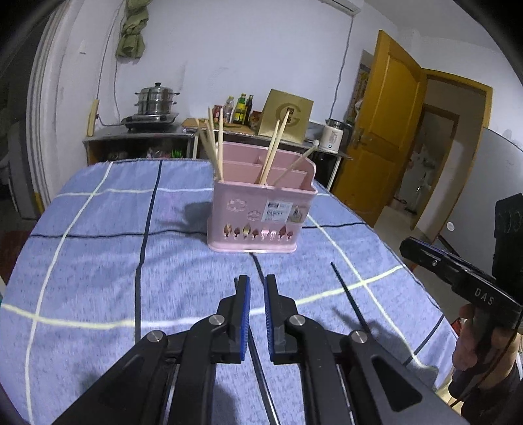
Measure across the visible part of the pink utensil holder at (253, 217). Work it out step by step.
True size ≈ 13.8 cm
Edge pixels: (212, 194), (309, 209)
Size in pixels = √((309 − 212)² + (209 − 194)²) = 98 px
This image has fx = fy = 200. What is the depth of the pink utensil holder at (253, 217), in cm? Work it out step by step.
Distance from the camera = focal length × true size ÷ size in pixels = 200 × 13.8 ÷ 98 = 28.2 cm
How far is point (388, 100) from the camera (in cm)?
115.9
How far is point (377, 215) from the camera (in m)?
1.98
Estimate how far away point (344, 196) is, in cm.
163.1
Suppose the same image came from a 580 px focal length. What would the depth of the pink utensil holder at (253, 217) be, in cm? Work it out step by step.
Distance from the camera = focal length × true size ÷ size in pixels = 580 × 13.8 ÷ 98 = 81.7 cm
